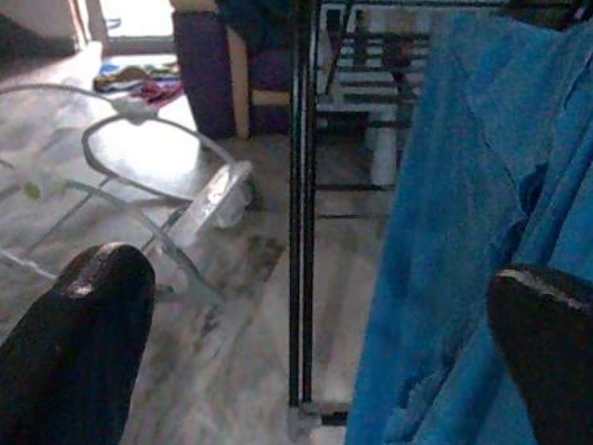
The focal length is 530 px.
lens-to-pixel column 74, row 349 distance (centimetres):
6.6
pixel column 236, row 354-pixel column 306, row 143 closer to camera:
pixel column 306, row 143
distance from camera to pixel column 18, row 279 (centimetres):
116.1
